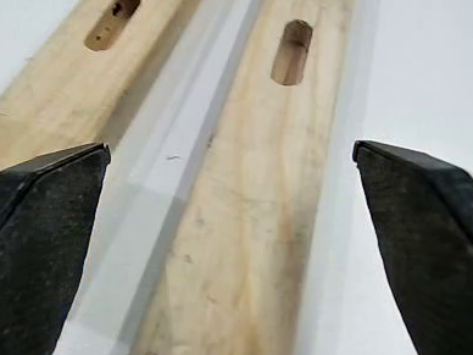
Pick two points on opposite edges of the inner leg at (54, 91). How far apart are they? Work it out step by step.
Actual size ≈ 3.8 cm
Opposite edges: (25, 66), (108, 136)
Size in the image = √((108 − 25)² + (136 − 66)²) = 109 px
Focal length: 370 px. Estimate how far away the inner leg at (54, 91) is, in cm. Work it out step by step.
Depth = focal length × actual size / size in the image = 370 × 3.8 / 109 = 12.9 cm
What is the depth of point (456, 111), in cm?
15.0
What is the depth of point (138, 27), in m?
0.136
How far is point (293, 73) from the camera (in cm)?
13.9
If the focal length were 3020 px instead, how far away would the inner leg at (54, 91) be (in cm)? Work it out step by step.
Depth = focal length × actual size / size in the image = 3020 × 3.8 / 109 = 105.3 cm
